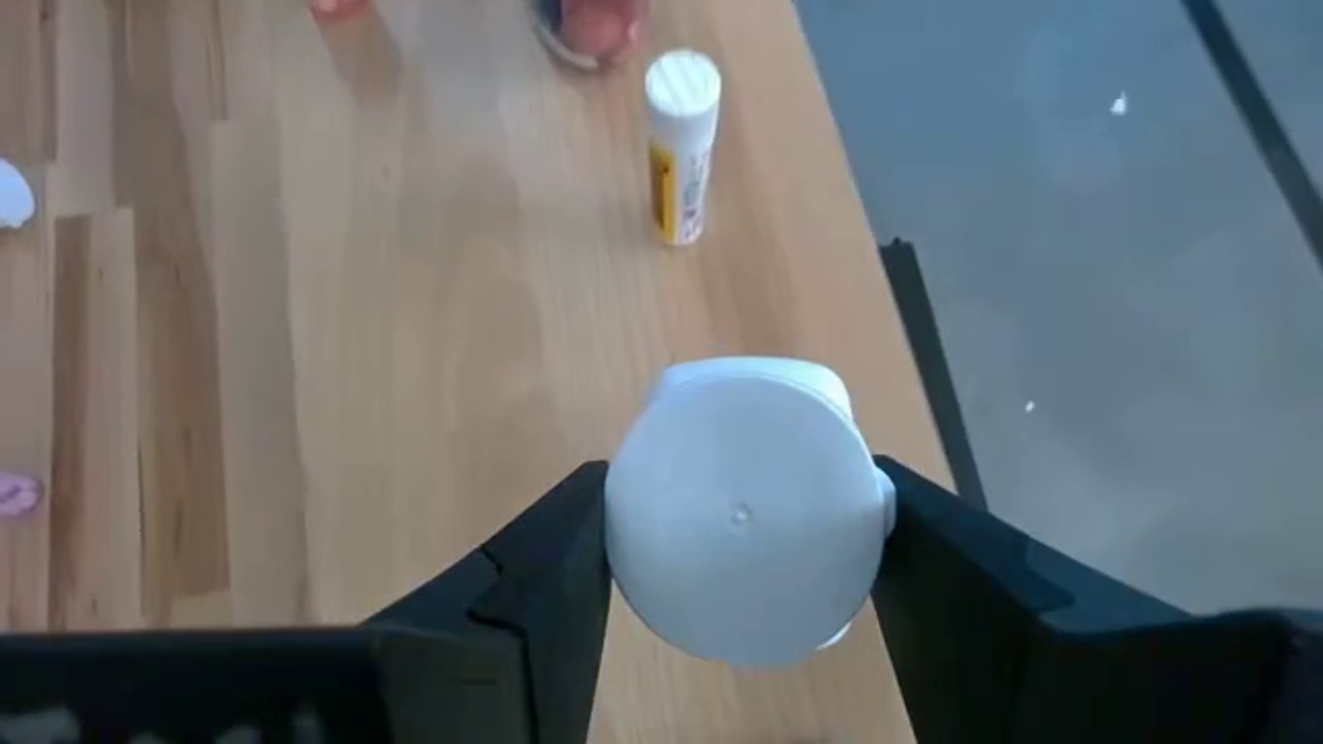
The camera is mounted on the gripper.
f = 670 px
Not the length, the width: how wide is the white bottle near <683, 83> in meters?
0.016 m.
